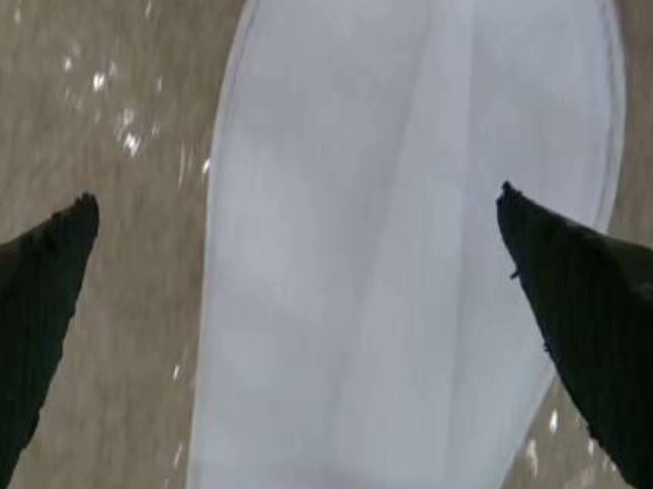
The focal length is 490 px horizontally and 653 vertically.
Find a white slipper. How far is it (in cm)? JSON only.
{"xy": [427, 50], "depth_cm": 13.6}
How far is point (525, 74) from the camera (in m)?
0.13
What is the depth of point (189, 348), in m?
0.18
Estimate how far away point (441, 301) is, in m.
0.14
